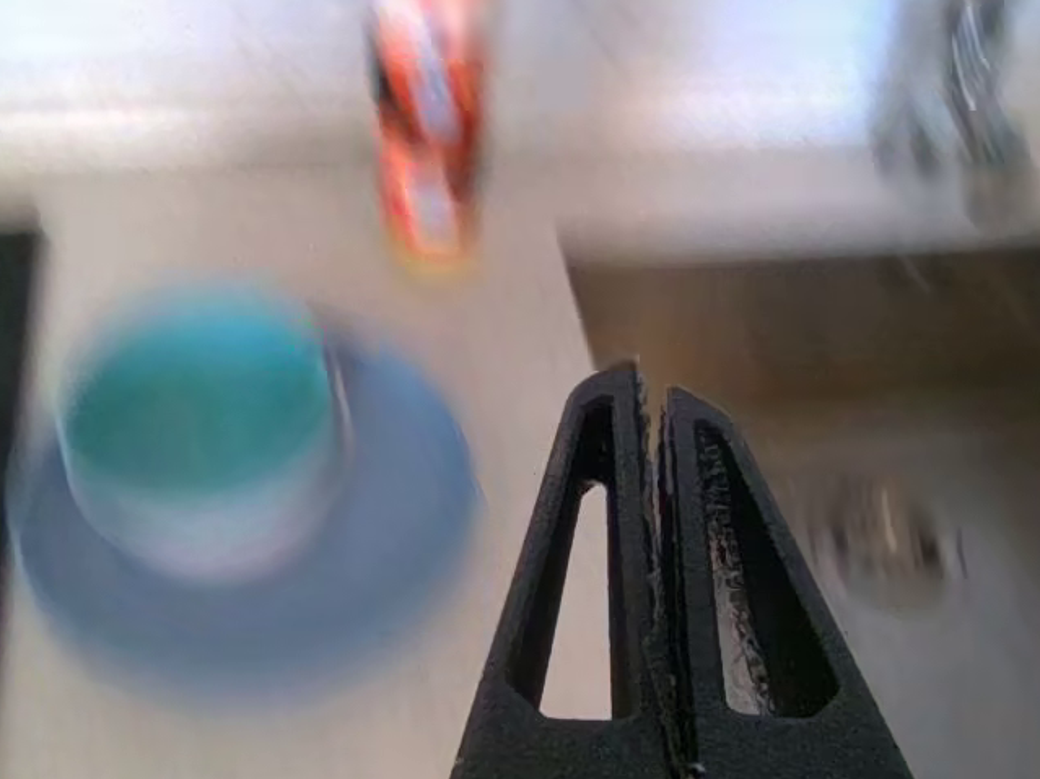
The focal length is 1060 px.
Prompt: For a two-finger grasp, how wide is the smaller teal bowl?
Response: 119 mm

